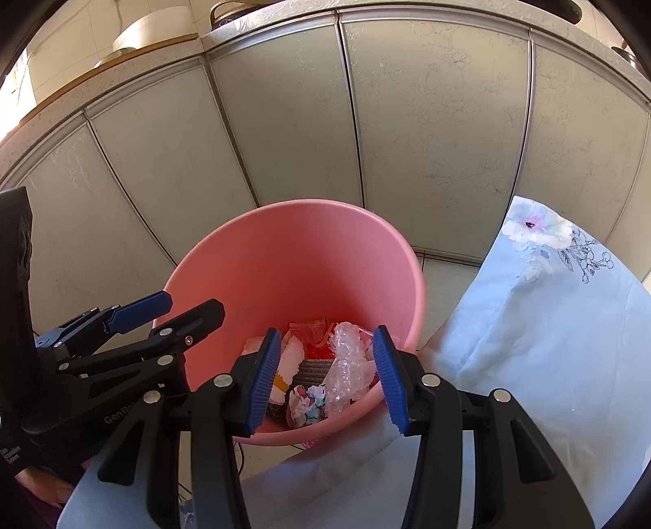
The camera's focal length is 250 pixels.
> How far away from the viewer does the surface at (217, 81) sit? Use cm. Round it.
Roughly 50 cm.
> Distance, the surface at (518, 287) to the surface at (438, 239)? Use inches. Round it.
Just about 23 in.
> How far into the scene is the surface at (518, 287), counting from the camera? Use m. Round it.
Roughly 0.14 m from the viewpoint.
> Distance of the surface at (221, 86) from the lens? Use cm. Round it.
Roughly 51 cm.
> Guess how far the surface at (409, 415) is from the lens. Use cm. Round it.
6 cm, roughly.
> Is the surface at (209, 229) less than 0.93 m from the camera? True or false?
true
